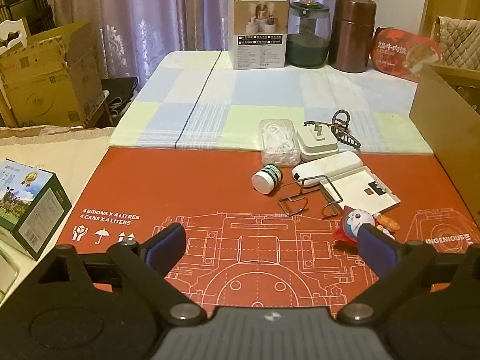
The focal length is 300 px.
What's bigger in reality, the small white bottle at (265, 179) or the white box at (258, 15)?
the white box

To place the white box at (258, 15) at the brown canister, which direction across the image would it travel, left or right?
right

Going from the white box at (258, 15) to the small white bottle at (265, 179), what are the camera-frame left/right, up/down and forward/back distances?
right by 0.022 metres, down by 0.352 metres, back by 0.240 metres

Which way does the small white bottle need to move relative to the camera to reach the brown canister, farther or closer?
farther

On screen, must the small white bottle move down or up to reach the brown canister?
up

